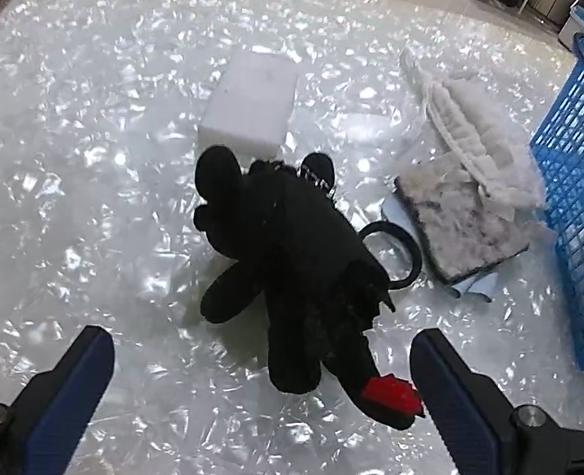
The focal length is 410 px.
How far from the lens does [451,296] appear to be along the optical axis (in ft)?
0.88

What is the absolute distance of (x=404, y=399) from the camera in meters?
0.17

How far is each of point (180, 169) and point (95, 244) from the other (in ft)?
0.26

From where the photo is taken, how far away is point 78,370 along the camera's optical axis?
8.6 centimetres

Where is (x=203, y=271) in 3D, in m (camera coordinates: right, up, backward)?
(-0.053, -0.021, -0.244)

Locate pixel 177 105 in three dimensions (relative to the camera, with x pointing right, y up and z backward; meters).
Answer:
(-0.089, 0.104, -0.302)

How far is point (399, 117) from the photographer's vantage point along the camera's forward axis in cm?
33.9

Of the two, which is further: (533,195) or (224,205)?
(533,195)

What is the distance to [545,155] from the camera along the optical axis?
314mm

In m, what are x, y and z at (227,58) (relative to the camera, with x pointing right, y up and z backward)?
(-0.056, 0.160, -0.337)

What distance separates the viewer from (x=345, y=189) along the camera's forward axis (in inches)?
11.48

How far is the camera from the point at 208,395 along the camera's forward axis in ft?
0.69

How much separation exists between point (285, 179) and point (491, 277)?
169 mm

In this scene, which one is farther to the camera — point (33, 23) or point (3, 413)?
point (33, 23)

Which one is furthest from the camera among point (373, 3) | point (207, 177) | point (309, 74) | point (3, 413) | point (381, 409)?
point (373, 3)

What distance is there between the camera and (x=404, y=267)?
10.63 inches

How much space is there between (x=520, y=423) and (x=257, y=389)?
16.9 cm

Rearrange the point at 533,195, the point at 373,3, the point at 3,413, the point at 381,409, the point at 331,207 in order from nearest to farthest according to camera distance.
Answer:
1. the point at 3,413
2. the point at 381,409
3. the point at 331,207
4. the point at 533,195
5. the point at 373,3

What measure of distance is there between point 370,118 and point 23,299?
297 millimetres

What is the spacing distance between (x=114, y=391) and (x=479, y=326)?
237 mm

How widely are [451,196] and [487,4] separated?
1.74 m

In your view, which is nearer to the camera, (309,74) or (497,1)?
(309,74)

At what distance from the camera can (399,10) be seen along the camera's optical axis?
43.8 centimetres
